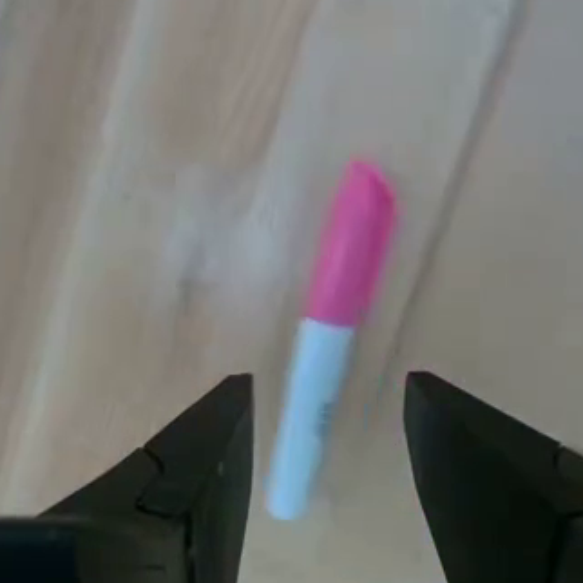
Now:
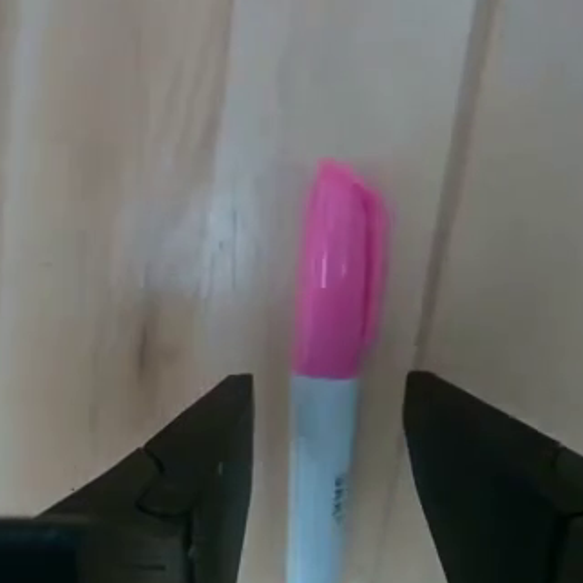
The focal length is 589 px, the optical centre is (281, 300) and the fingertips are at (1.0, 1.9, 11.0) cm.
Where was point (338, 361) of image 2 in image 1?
[341, 313]
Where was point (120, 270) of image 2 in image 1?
[176, 231]
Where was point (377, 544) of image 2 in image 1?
[351, 461]
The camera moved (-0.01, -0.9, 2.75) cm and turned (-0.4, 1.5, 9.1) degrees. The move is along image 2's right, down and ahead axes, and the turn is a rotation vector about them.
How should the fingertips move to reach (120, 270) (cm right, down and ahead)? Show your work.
In image 1: (176, 231)
Lens distortion: small
Corrected for the turn = (176, 231) rotated by (0.4, -1.5, -9.1) degrees = (150, 245)
Shift in x = 150 - 120 = 30 px
Pixels from centre = 150 - 281 = -131 px
Depth = (focal length * move right - pixels from centre * move ahead) / shift = (589 * (-0.01) - (-131) * 2.75) / 30 = (-5.89 - (-360.25)) / 30 = 354.36 / 30 = 11.8 cm
Right of the camera = (x - centre x) * depth / focal length = (120 - 281) * 11.8 / 589 = -3.2 cm
Down from the camera = (y - centre y) * depth / focal length = (270 - 300) * 11.8 / 589 = -0.6 cm
From the fingertips = (right, down, depth) - fingertips = (-3.2, -0.6, 11.8) - (1.0, 1.9, 11.0) = (-4.2, -2.5, 0.8) cm
Would closing now pinch that exact spot? no
